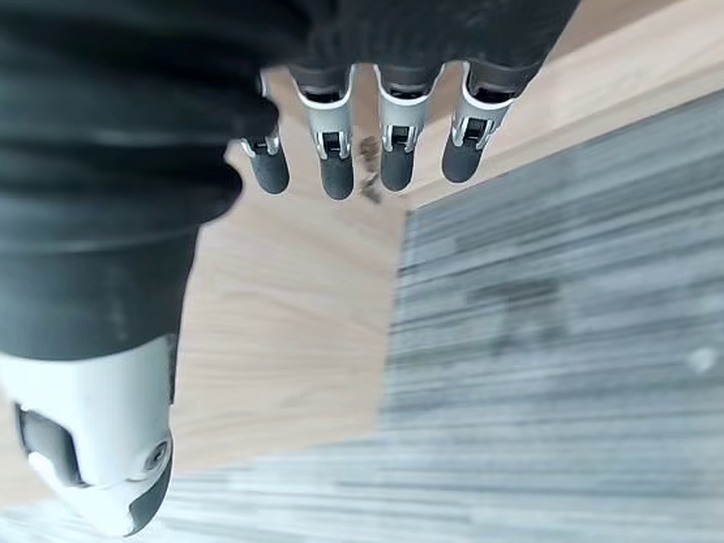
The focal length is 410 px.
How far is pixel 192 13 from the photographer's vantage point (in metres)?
0.04

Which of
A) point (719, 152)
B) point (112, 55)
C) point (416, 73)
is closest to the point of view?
point (112, 55)

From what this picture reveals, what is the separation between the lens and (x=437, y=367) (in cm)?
70.4

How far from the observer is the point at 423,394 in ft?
2.32

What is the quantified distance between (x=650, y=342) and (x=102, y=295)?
2.165 ft

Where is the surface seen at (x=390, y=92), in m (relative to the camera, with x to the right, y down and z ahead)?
(0.009, -0.058, 0.136)

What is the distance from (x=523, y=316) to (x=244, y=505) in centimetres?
70.6

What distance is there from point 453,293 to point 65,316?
2.287 ft

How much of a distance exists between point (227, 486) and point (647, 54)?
1077 millimetres

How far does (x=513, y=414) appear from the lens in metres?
0.63

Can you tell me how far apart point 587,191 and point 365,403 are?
1.523 ft

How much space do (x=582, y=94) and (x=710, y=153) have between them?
173mm

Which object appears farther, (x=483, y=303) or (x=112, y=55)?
(x=483, y=303)

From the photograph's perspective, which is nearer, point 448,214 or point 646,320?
point 646,320

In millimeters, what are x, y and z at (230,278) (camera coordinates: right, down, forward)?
(-145, 8, 441)

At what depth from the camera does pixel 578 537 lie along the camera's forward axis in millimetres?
563

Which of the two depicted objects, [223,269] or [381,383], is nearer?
[223,269]

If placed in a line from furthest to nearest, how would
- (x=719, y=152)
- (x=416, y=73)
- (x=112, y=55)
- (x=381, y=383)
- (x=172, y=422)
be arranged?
(x=381, y=383) > (x=719, y=152) > (x=172, y=422) > (x=416, y=73) > (x=112, y=55)

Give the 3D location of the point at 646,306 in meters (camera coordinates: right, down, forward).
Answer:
(0.367, 0.046, 0.574)

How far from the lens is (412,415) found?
2.332 ft

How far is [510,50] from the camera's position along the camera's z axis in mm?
83

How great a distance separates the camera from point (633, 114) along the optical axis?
60.3 centimetres

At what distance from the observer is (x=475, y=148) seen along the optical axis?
6.71 inches
